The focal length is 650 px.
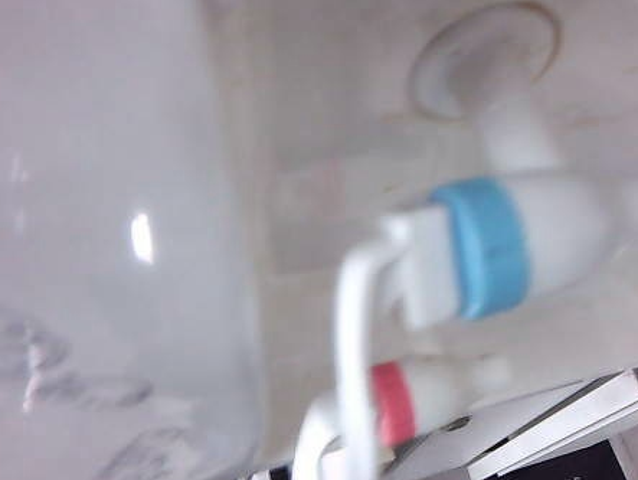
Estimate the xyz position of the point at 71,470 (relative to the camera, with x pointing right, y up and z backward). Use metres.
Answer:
(-0.065, -0.061, -0.177)

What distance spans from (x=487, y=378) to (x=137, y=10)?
7.01 inches

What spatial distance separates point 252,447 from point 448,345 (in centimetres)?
7.1

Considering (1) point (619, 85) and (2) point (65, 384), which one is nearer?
(2) point (65, 384)

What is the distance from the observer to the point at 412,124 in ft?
0.487

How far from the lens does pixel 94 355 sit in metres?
0.114

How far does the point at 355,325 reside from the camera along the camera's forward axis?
0.108 meters

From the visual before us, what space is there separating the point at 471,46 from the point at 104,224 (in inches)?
3.24

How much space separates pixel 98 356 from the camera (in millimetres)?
115

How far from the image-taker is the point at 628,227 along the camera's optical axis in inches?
4.52

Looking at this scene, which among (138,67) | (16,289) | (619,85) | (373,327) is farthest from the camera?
(619,85)

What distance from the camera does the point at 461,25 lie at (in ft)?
0.403

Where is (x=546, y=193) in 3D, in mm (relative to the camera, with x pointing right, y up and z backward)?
(39, 8, -110)

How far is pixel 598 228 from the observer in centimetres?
11.1

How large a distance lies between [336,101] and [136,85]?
0.238 ft

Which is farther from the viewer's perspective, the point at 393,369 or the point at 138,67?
the point at 393,369

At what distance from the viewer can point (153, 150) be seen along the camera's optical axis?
0.241 feet

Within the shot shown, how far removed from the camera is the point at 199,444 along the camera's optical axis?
18.6 cm

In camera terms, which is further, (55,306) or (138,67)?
(55,306)

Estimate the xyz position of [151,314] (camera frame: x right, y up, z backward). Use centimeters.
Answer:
(-2.7, -1.2, -10.6)

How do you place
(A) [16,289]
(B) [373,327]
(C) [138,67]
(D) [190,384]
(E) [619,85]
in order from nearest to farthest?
(C) [138,67] < (A) [16,289] < (B) [373,327] < (D) [190,384] < (E) [619,85]
